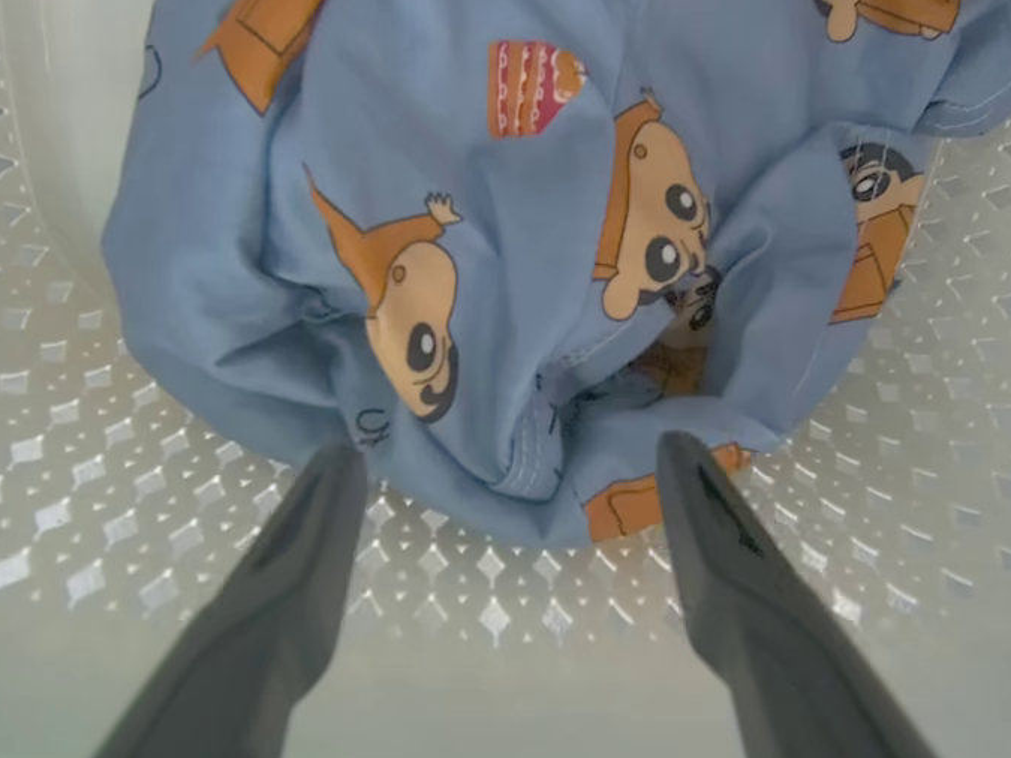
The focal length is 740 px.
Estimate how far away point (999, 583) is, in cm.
14.9
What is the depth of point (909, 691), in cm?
13.7
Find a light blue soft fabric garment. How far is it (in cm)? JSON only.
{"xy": [557, 35], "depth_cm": 15.1}
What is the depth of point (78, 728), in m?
0.116
